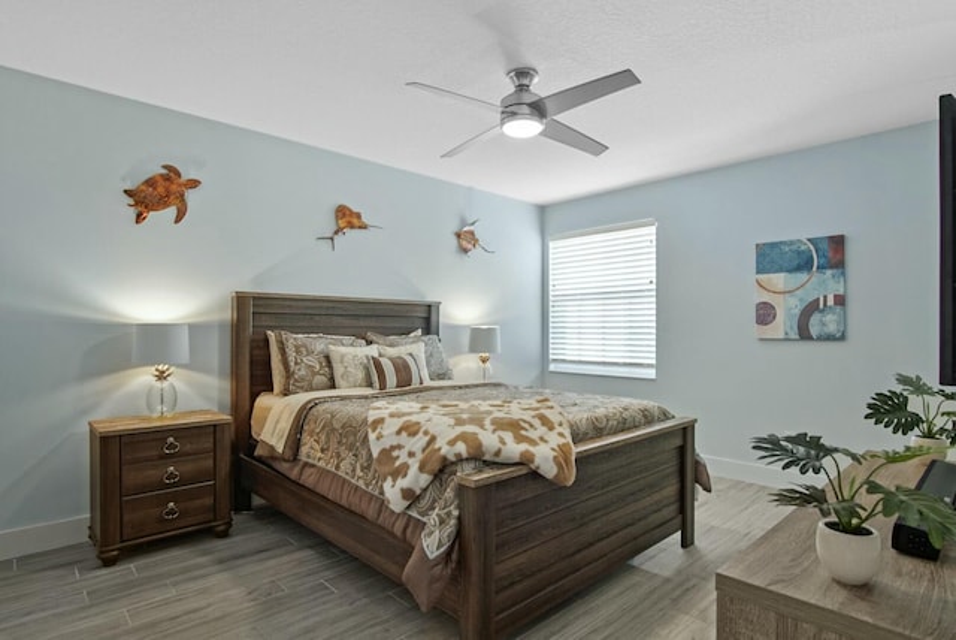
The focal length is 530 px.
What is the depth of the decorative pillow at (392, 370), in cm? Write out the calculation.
Endpoints: (369, 372), (420, 372)
Actual size ≈ 34.3 cm
Size in pixels = 420 - 369 = 51 px
Distance = focal length · actual size / size in pixels = 530 · 34.3 / 51 = 356.5 cm
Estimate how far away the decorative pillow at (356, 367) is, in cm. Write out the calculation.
Endpoints: (328, 354), (379, 354)
Actual size ≈ 33.6 cm
Size in pixels = 379 - 328 = 51 px
Distance = focal length · actual size / size in pixels = 530 · 33.6 / 51 = 349.2 cm
